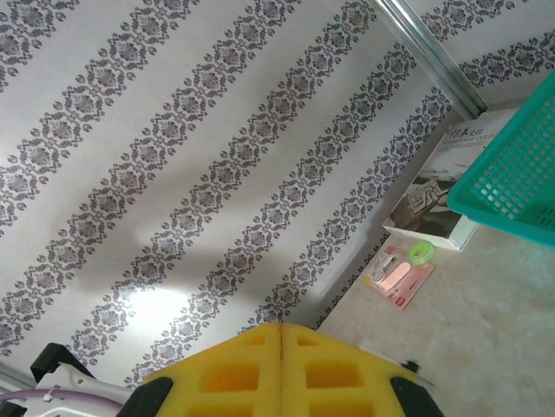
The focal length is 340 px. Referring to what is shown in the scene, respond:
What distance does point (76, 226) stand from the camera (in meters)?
0.617

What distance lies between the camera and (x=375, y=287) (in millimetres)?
641

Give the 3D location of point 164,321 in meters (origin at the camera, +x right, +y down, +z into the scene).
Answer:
(-0.229, 0.221, 0.687)

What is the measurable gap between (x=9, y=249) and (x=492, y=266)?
2.579 ft

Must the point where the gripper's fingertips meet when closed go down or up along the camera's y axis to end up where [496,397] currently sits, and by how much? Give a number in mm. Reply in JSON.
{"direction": "down", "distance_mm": 171}

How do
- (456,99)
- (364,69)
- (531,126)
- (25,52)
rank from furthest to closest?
1. (456,99)
2. (364,69)
3. (25,52)
4. (531,126)

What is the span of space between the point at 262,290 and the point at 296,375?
0.683 metres

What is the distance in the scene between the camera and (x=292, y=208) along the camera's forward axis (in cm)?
72.2

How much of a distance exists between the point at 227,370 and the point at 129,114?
63.3cm

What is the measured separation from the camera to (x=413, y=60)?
740 mm

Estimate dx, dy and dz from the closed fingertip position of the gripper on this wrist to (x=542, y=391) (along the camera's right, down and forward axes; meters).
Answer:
(0.271, 0.148, 0.254)

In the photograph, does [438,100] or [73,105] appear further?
[438,100]

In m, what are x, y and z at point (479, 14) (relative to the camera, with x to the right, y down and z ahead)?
(0.358, -0.350, 0.597)

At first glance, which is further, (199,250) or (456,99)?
(456,99)

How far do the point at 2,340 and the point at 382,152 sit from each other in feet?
2.735

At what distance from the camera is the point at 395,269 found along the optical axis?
594 mm

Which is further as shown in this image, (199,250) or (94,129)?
(199,250)

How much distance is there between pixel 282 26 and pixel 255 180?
30.1cm

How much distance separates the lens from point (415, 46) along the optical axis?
0.719 m

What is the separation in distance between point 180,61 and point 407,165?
0.527m

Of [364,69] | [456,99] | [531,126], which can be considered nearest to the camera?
[531,126]

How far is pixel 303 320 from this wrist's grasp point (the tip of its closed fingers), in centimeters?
70.9

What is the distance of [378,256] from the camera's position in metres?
0.706

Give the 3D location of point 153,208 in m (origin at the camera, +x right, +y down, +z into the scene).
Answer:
(-0.237, -0.006, 0.648)

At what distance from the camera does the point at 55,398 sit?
33.6 centimetres

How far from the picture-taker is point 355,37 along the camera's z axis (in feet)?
2.287

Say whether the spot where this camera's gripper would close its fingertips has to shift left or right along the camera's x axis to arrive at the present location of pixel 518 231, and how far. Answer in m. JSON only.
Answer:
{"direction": "right", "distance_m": 0.258}
